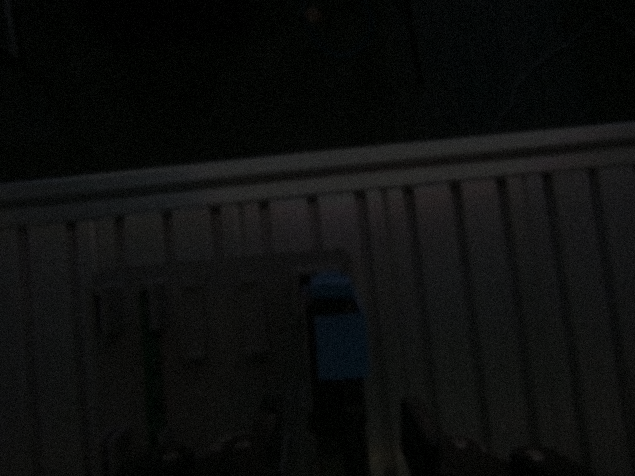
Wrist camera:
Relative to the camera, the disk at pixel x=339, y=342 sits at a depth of 155mm.
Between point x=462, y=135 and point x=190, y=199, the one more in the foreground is point x=190, y=199.
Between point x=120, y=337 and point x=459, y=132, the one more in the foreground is point x=120, y=337.
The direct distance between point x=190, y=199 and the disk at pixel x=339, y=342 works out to 207mm.
